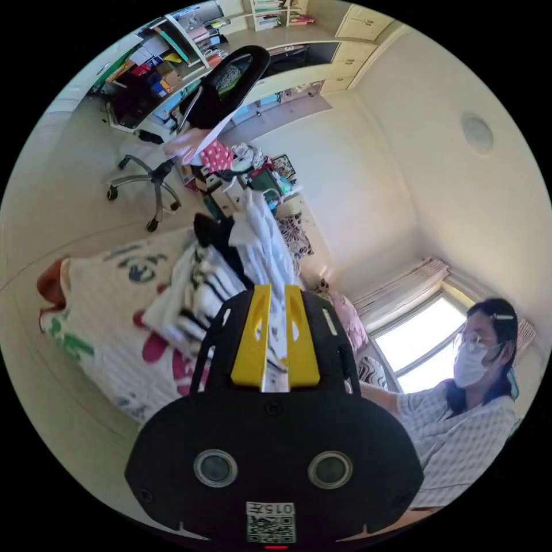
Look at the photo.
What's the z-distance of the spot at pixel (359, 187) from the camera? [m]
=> Roughly 2.12 m.
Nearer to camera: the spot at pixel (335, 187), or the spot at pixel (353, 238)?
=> The spot at pixel (335, 187), it seems.
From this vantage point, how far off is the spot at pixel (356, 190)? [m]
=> Approximately 2.16 m.
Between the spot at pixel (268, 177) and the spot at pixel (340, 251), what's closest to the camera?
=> The spot at pixel (268, 177) is closest.
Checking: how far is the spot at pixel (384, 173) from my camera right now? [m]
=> Close to 1.97 m.
